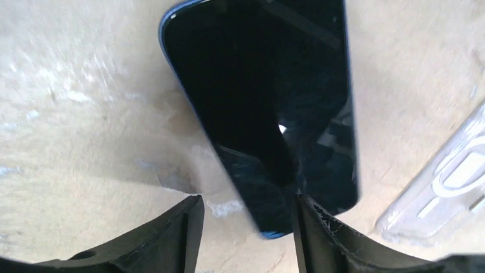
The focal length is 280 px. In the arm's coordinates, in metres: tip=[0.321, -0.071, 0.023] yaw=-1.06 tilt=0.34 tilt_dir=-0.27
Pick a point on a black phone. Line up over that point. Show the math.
Black phone: at (254, 46)
Where the gripper would land: (244, 186)
Error right in the picture ≈ 0.006 m
Error up in the picture ≈ 0.076 m
Picture right, in the arm's axes = (cos(yaw), sin(yaw)) = (cos(-1.06), sin(-1.06)) = (0.489, -0.872)
Picture up, in the arm's axes = (-sin(yaw), cos(yaw)) = (0.872, 0.489)
Move = error right × picture right + error up × picture up = 0.006 × (0.489, -0.872) + 0.076 × (0.872, 0.489) = (0.069, 0.032) m
Goal = tip + move = (0.321, -0.071) + (0.069, 0.032) = (0.390, -0.039) m
Distance to move = √(0.069² + 0.032²) = 0.076 m
Lined up already (within 0.02 m)? 0.076 ≥ 0.02, so no
